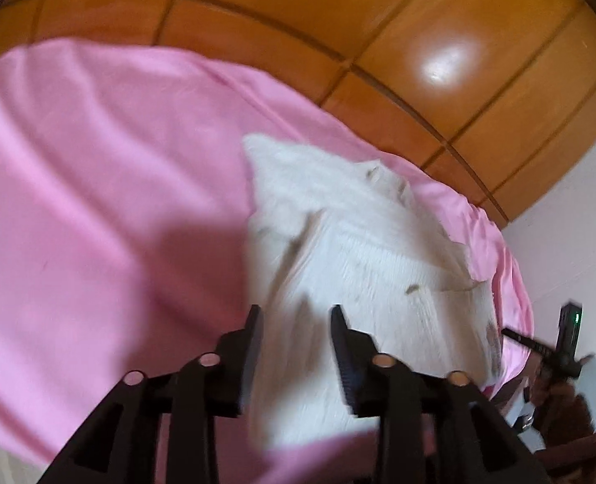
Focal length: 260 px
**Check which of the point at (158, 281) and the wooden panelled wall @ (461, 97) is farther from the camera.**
the wooden panelled wall @ (461, 97)

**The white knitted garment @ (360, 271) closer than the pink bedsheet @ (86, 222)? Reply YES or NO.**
NO

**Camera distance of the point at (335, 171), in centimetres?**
34.8 cm

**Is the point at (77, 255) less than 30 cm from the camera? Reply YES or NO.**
YES

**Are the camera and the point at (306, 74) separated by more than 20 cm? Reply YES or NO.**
YES

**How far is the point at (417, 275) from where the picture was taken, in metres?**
0.306 m

